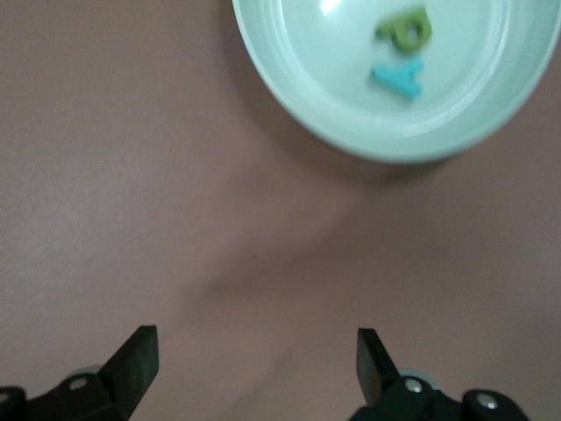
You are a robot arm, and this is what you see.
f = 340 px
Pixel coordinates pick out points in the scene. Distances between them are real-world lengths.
- Kindly provide the distance between point x=273, y=349 and point x=543, y=63.
- 24.7 cm
- dist point x=101, y=286 to point x=109, y=29?
- 15.4 cm
- Point x=109, y=29 or point x=273, y=349, farther from camera?
- Point x=273, y=349
- What's the as-the-crow-flies distance from point x=336, y=148 to point x=101, y=102?
- 14.5 cm
- So how far away from us is point x=44, y=25 in this picture?
- 19.2 cm
- Range to point x=101, y=102?
- 19.9 cm
- Give me the range from the camera to point x=543, y=63.
- 20.4 cm
